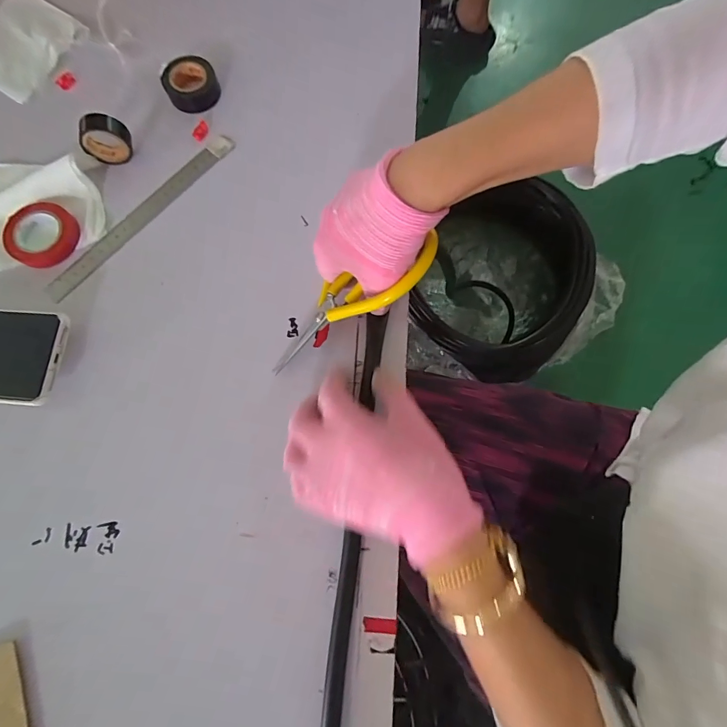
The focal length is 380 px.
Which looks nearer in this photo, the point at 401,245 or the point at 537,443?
the point at 401,245

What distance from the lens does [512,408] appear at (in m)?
0.40

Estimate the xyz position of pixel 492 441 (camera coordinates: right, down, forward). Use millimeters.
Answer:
(133, 80, 391)

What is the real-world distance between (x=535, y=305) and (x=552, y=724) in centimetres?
102.8

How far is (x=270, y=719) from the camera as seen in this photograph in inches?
16.24

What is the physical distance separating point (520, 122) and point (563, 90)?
0.084ft

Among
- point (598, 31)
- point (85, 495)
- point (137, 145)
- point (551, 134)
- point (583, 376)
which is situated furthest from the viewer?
point (598, 31)

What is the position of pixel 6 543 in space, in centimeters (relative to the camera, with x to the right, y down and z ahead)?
(-35.2, 17.8, 37.5)

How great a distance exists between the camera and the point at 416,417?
10.76 inches

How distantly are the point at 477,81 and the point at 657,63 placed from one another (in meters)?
1.39

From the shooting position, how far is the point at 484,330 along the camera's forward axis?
3.456 ft

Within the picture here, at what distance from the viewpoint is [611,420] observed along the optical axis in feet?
1.38

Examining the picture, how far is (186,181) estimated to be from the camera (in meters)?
0.37

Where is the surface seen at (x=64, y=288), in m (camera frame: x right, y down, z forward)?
(-0.272, -0.068, 0.347)

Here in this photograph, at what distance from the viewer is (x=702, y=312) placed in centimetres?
91.4

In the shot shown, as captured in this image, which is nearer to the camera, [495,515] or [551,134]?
[551,134]

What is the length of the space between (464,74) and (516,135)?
1.44m

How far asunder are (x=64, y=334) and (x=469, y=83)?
1.48m

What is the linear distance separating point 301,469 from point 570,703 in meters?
0.20

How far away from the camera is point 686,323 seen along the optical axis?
3.081ft

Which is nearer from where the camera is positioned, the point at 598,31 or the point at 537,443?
the point at 537,443

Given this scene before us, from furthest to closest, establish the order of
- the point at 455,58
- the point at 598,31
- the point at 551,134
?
1. the point at 598,31
2. the point at 455,58
3. the point at 551,134

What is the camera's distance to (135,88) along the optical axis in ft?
1.26
